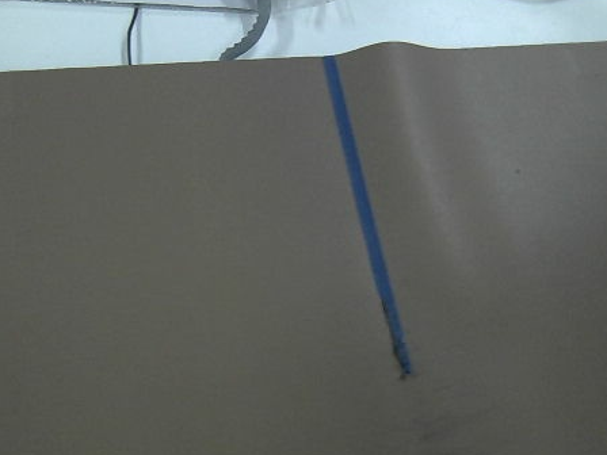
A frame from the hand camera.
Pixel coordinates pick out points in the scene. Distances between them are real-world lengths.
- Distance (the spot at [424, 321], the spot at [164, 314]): 7 inches
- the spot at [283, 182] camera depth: 17 inches
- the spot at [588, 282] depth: 17 inches
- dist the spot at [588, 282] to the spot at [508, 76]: 7 inches
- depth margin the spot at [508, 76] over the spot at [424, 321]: 4 inches
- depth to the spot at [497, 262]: 17 inches
